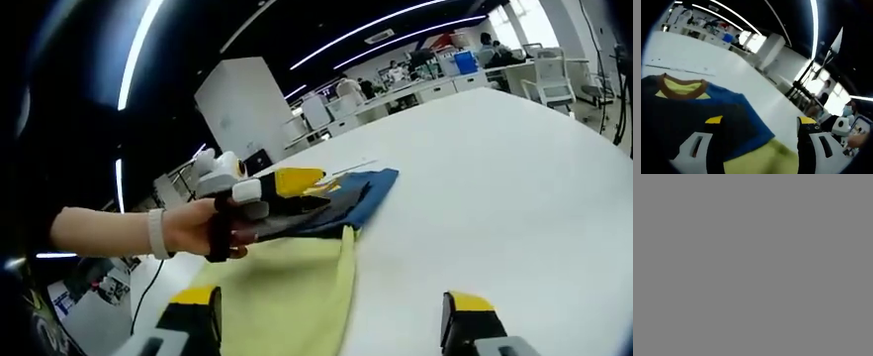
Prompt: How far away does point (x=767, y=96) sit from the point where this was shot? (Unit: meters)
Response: Approximately 0.3 m

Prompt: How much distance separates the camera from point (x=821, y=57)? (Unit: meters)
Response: Approximately 2.8 m

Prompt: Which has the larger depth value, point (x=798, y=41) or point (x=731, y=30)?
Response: Point (x=731, y=30)

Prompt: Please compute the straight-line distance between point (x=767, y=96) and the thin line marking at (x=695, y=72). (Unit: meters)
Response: Approximately 0.3 m

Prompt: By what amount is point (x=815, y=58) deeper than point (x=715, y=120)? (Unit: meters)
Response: Approximately 0.5 m

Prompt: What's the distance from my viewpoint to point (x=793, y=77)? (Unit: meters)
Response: Approximately 4.1 m

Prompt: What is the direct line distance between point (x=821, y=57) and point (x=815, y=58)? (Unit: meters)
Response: Approximately 3.6 m

